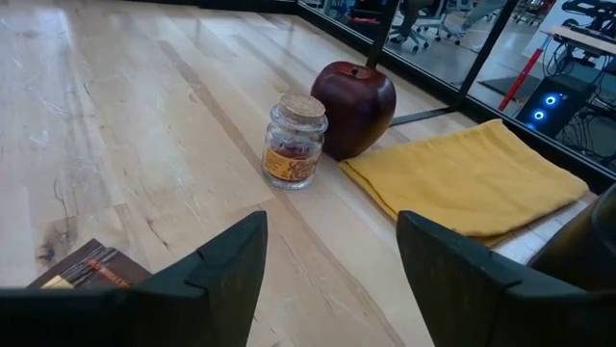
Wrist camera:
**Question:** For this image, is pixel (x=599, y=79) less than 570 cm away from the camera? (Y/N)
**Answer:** Y.

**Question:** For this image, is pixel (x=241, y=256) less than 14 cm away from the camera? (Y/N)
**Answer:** Y.

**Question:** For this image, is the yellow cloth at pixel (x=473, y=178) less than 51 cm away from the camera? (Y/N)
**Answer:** Y.

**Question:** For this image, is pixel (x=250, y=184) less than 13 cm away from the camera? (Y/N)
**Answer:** N.

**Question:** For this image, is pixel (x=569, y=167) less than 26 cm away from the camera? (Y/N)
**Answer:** N.

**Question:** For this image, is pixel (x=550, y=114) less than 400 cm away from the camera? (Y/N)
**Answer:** Y.

